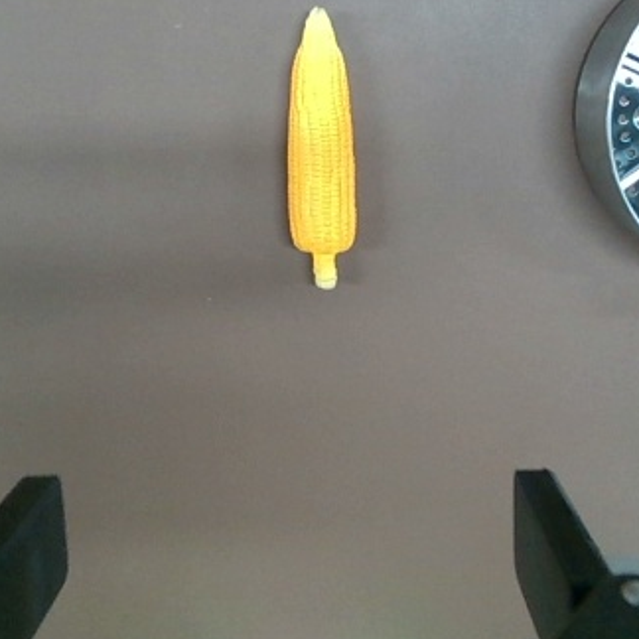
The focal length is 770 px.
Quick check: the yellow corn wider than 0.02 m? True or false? true
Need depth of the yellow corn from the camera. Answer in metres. 0.547 m
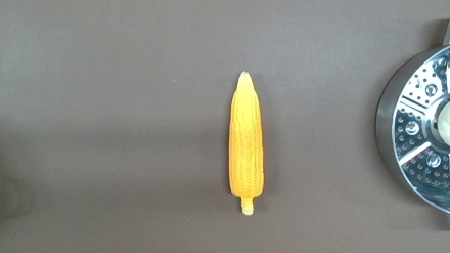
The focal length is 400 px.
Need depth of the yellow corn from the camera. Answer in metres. 0.557 m
